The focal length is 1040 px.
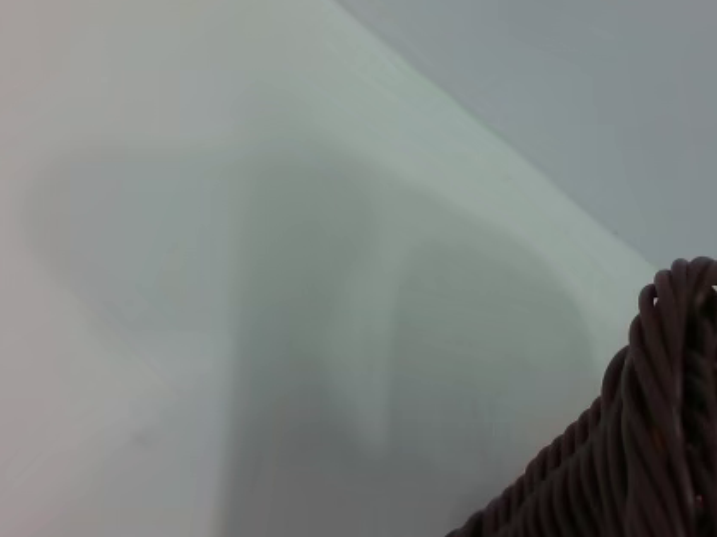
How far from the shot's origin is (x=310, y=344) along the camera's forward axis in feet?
1.153

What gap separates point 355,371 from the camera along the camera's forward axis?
1.192 ft

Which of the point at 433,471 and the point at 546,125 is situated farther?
the point at 546,125

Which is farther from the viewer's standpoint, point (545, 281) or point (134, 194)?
point (545, 281)

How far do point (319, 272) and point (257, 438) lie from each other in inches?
3.08

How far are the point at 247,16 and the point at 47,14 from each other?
101mm

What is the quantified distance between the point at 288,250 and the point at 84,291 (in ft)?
0.299

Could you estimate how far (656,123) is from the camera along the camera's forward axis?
0.521 m

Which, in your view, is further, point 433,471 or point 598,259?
point 598,259

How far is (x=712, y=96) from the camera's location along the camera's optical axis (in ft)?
1.651

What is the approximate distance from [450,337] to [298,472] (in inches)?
4.72

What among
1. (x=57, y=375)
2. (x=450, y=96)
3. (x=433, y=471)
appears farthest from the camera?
(x=450, y=96)

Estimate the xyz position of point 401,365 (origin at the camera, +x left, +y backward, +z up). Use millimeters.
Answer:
(-16, -386, -36)

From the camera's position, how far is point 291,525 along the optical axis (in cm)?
30.9

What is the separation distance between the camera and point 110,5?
34.7cm

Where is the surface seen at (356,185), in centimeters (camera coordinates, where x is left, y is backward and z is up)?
(0.1, -41.6, 3.3)

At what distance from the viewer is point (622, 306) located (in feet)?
1.882

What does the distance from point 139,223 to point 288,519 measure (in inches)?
3.88

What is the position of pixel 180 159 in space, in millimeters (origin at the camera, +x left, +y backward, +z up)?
(58, -340, 35)

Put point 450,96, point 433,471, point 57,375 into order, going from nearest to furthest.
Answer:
point 57,375
point 433,471
point 450,96

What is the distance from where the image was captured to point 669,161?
54.5 centimetres

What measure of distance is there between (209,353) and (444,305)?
0.459 feet

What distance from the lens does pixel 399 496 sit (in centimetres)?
35.3
